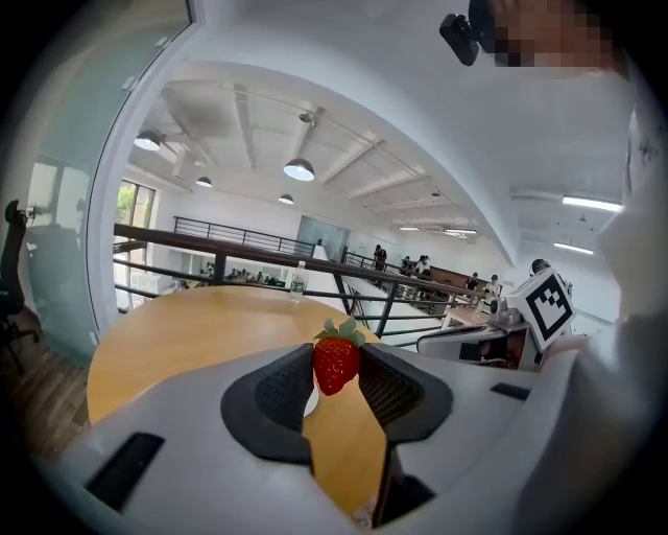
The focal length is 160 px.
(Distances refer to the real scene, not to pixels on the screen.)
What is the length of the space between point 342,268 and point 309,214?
5.99 metres

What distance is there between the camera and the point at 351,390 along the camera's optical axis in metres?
0.36

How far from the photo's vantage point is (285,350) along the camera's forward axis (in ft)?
0.29

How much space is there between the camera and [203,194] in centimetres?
465.2

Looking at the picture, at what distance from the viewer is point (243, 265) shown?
219.00 inches

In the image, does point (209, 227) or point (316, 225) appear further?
point (316, 225)

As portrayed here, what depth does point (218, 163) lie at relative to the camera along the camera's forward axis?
447.3 centimetres

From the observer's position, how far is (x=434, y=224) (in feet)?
18.73

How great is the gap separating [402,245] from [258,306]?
7619 mm

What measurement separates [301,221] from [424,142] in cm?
603.9

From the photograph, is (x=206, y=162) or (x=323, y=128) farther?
(x=206, y=162)

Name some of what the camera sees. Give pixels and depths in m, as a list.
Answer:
- red fruit [336, 364]: 0.100 m

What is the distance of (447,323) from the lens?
4.965 feet

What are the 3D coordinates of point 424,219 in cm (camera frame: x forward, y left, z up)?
(602.1, -387.6, 194.3)

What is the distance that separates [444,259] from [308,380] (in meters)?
7.29

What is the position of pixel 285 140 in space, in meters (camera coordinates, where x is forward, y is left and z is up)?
(3.522, 1.297, 3.403)

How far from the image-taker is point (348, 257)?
7068 mm

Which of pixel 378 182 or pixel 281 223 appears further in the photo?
pixel 281 223
